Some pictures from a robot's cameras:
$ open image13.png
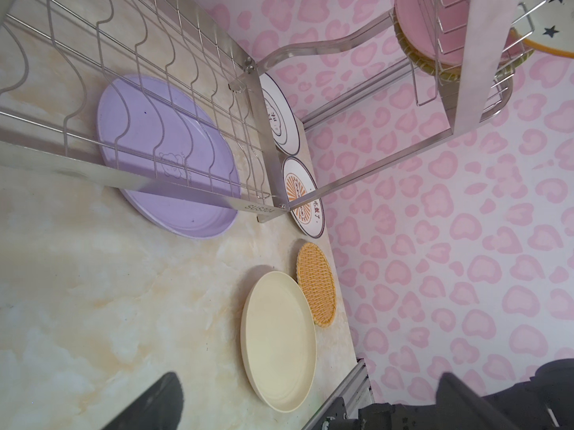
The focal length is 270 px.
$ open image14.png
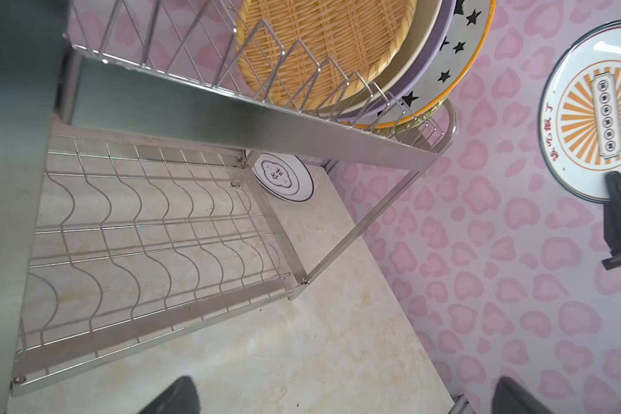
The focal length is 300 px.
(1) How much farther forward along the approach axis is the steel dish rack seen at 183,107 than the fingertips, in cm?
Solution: 8.0
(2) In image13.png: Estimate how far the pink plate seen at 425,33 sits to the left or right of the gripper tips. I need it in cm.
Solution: right 14.3
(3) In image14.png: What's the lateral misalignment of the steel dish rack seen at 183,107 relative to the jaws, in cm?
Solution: left 6.8
